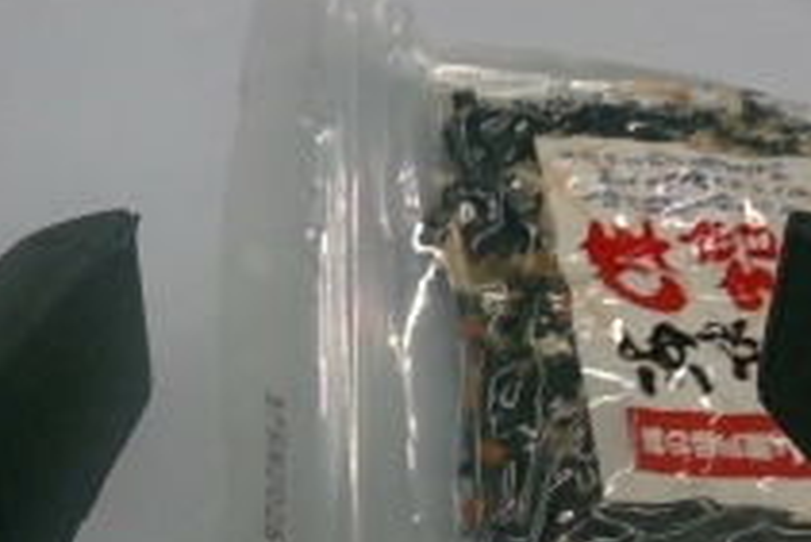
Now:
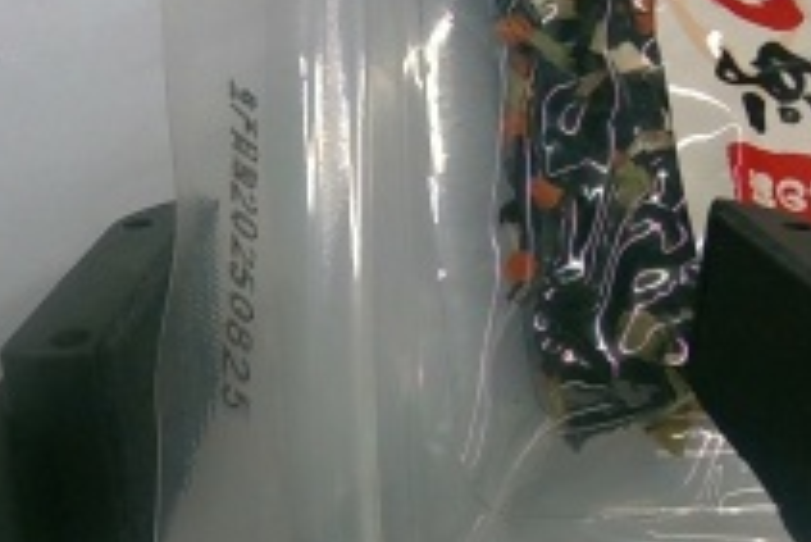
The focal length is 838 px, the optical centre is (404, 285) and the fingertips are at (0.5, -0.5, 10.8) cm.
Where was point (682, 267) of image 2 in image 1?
[593, 505]
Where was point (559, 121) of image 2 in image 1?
[501, 397]
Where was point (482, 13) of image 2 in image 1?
[446, 315]
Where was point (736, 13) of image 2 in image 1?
[634, 302]
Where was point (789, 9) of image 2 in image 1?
[676, 295]
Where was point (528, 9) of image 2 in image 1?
[480, 311]
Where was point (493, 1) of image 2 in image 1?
[455, 306]
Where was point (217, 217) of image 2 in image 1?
[256, 491]
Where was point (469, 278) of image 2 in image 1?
[437, 520]
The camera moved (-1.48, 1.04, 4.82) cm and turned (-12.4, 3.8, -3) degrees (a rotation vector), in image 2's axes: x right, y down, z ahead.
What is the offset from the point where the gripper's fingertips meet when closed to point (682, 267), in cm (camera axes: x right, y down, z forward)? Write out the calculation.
Same point in image 1: (593, 505)
Lens distortion: small
Corrected for the turn = (593, 505) rotated by (12.4, -3.8, 3) degrees = (523, 325)
Parallax in x = 523 - 682 = -159 px
Pixels from centre = 523 - 404 = 119 px
Depth = (focal length * move right - pixels from centre * move ahead) / parallax = (838 * (-1.48) - 119 * 4.82) / (-159) = (-1240.24 - 573.58) / (-159) = -1813.82 / (-159) = 11.4 cm
Right of the camera = (x - centre x) * depth / focal length = (682 - 404) * 11.4 / 838 = 3.8 cm
Down from the camera = (y - centre y) * depth / focal length = (267 - 285) * 11.4 / 838 = -0.2 cm
Offset = (right, down, depth) - fingertips = (3.8, -0.2, 11.4) - (0.5, -0.5, 10.8) = (3.3, 0.3, 0.6) cm
Between the fingers? maybe
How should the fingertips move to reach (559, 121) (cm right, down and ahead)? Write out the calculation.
Same point in image 1: (501, 397)
Lens distortion: small
Corrected for the turn = (501, 397) rotated by (12.4, -3.8, 3) degrees = (443, 218)
Parallax in x = 443 - 559 = -116 px
Pixels from centre = 443 - 404 = 39 px
Depth = (focal length * move right - pixels from centre * move ahead) / parallax = (838 * (-1.48) - 39 * 4.82) / (-116) = (-1240.24 - 187.98) / (-116) = -1428.22 / (-116) = 12.3 cm
Right of the camera = (x - centre x) * depth / focal length = (559 - 404) * 12.3 / 838 = 2.3 cm
Down from the camera = (y - centre y) * depth / focal length = (121 - 285) * 12.3 / 838 = -2.4 cm
Offset = (right, down, depth) - fingertips = (2.3, -2.4, 12.3) - (0.5, -0.5, 10.8) = (1.8, -1.9, 1.5) cm
Between the fingers? no
